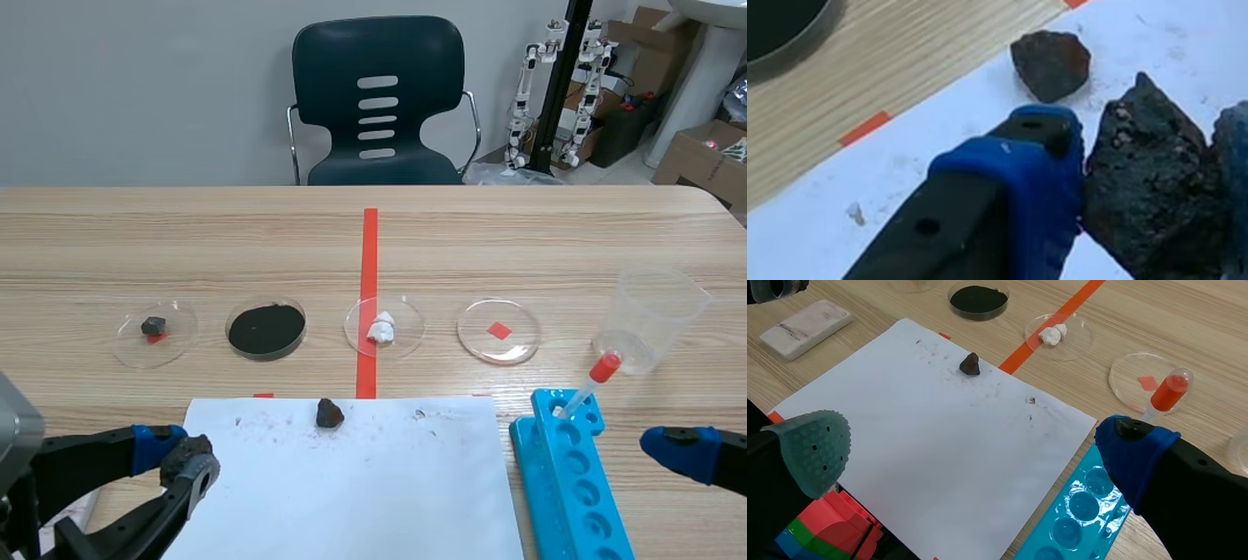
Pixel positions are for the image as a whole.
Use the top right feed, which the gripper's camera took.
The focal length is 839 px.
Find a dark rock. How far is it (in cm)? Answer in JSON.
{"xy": [1155, 174], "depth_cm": 13.3}
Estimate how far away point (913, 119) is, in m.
0.306
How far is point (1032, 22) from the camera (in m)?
0.326
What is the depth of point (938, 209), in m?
0.103
